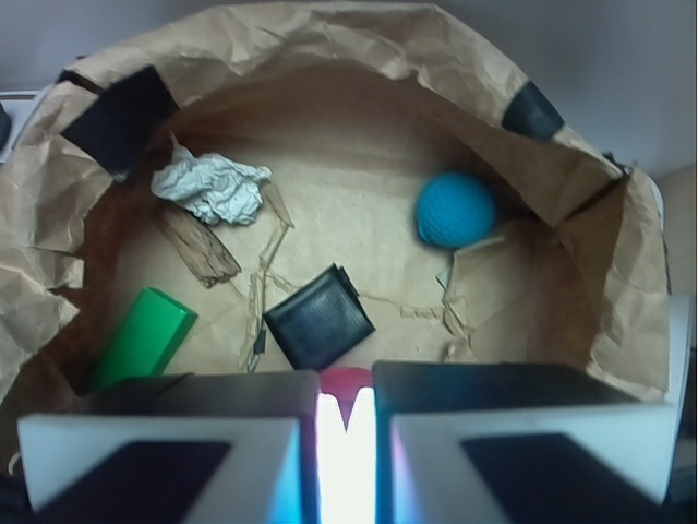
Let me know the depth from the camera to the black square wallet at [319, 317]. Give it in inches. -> Estimated at 7 in.
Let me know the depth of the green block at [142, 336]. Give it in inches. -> Estimated at 7 in.
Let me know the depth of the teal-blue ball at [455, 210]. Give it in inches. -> Estimated at 7 in.
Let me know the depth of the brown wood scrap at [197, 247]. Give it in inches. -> Estimated at 7 in.
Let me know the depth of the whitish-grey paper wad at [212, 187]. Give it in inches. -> Estimated at 7 in.
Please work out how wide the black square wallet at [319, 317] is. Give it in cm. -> About 5 cm.
